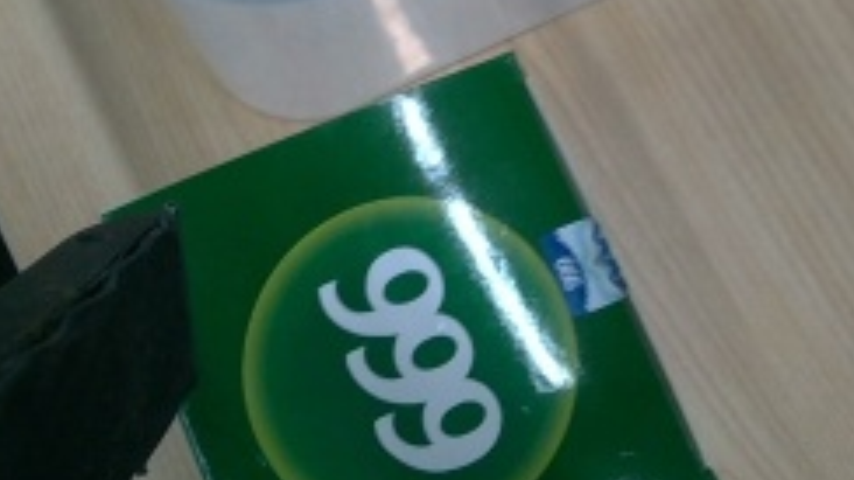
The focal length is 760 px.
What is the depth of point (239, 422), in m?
0.124
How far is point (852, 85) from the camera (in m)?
0.236
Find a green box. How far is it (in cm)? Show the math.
Location: (439, 439)
Opposite edges: (199, 457), (619, 282)
Size in pixels = sqrt((619 - 199)**2 + (457 - 282)**2) = 455 px
Real size ~ 7.5 cm
Depth = focal length * real size / size in pixels = 760 * 7.5 / 455 = 12.5 cm
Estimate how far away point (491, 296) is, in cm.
13.0
